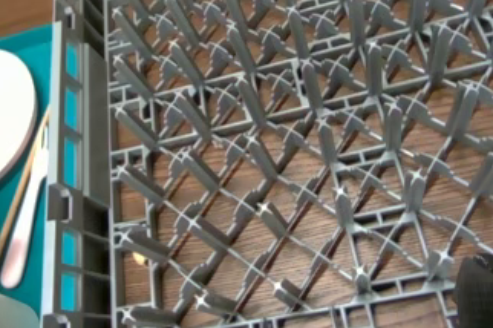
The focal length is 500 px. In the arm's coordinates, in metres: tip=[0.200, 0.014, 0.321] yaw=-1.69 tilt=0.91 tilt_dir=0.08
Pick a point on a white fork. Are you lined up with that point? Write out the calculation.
White fork: at (14, 267)
Going straight down, the gripper lands at: (329, 323)
Gap right in the image ≈ -0.287 m
Gap up in the image ≈ 0.047 m
Image right, in the arm's axes = (cos(yaw), sin(yaw)) = (cos(-1.69), sin(-1.69)) = (-0.119, -0.993)
Image up, in the arm's axes = (-sin(yaw), cos(yaw)) = (0.993, -0.119)
Move = gap right × image right + gap up × image up = -0.287 × (-0.119, -0.993) + 0.047 × (0.993, -0.119) = (0.081, 0.279) m
Target = tip + move = (0.200, 0.014) + (0.081, 0.279) = (0.281, 0.293) m
Distance to move = √(0.081² + 0.279²) = 0.291 m
Lined up (within 0.02 m)? 0.291 ≥ 0.02, so no
